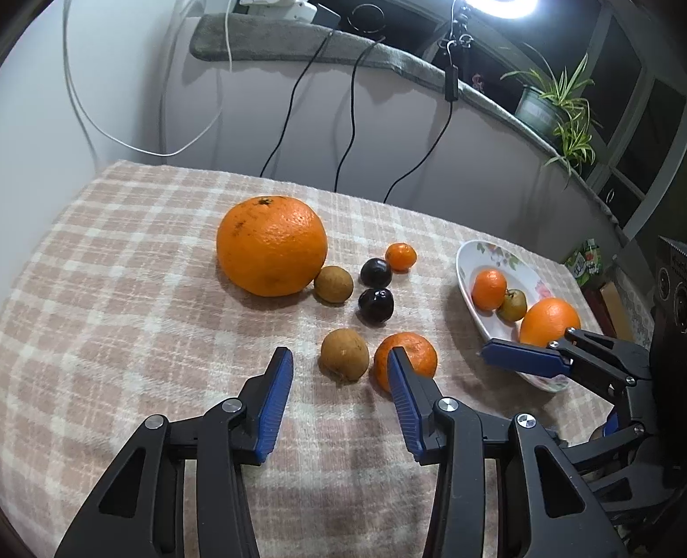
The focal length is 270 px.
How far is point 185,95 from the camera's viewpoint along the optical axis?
0.307 meters

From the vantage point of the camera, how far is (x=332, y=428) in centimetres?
13.0

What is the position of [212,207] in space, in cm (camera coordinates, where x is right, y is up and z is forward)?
(-11.7, 6.5, 21.8)

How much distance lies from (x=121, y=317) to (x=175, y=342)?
43 mm

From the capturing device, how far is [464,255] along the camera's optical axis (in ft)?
0.794

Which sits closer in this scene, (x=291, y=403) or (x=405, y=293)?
(x=291, y=403)

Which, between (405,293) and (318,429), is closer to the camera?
(318,429)

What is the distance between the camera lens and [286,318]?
0.170 meters

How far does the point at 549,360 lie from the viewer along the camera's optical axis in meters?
0.125

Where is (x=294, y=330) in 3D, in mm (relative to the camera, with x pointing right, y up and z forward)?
(-31, -32, 165)

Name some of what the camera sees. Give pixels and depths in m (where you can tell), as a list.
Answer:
- tiny mandarin (400, 257): 0.228 m
- ring light (494, 5)
- potted plant (553, 107)
- grey ledge (301, 50)
- flowered plate (467, 260): 0.243 m

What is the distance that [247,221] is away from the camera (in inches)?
5.81

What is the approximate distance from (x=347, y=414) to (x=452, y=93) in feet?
1.456

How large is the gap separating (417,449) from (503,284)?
20.0cm

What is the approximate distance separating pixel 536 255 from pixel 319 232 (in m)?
0.451

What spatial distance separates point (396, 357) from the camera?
0.111m

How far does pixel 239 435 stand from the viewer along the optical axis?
0.066 meters

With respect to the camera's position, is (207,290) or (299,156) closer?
(207,290)
